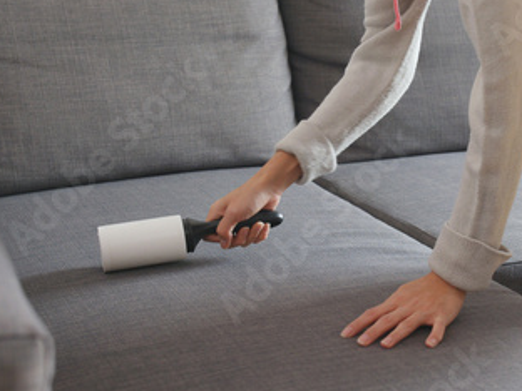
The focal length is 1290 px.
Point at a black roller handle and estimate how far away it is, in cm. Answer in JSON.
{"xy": [211, 226], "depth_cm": 154.6}
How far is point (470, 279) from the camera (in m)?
1.39
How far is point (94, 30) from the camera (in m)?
1.92
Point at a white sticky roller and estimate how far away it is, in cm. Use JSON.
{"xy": [161, 239], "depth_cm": 155.0}
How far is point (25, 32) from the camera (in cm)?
187.5
